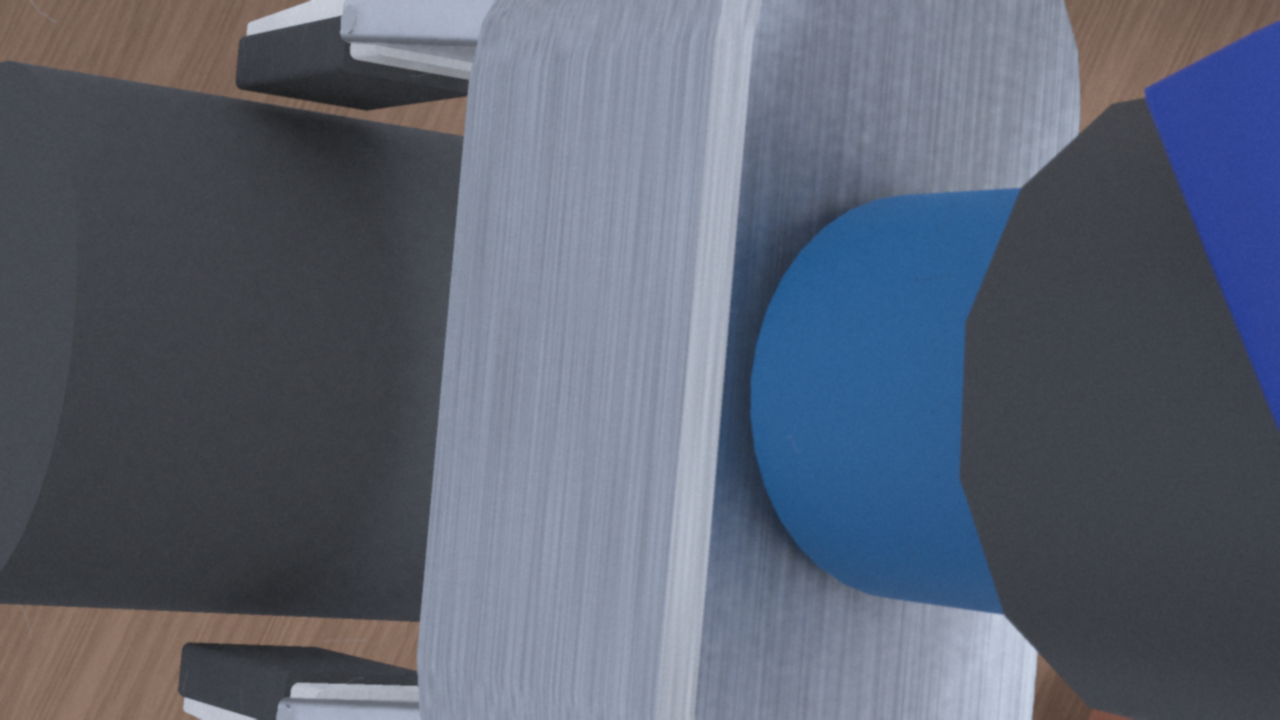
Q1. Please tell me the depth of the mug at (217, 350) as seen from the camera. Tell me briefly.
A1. It's 15.5 inches away.

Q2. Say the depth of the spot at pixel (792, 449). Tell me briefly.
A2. About 10.9 inches.

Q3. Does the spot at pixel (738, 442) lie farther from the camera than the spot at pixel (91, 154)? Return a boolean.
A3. False

